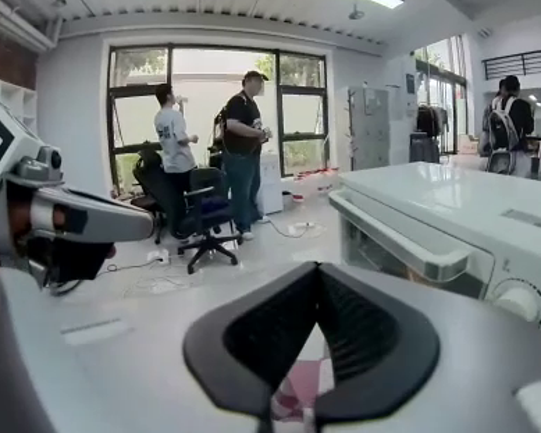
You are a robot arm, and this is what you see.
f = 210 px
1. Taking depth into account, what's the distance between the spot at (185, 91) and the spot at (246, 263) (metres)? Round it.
It's about 2.59 metres.
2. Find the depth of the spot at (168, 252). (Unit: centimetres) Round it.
It's about 227 centimetres away.
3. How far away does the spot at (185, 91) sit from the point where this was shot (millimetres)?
2763 millimetres or so.
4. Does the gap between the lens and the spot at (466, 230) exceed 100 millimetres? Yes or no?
Yes
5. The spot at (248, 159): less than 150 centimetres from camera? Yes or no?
No
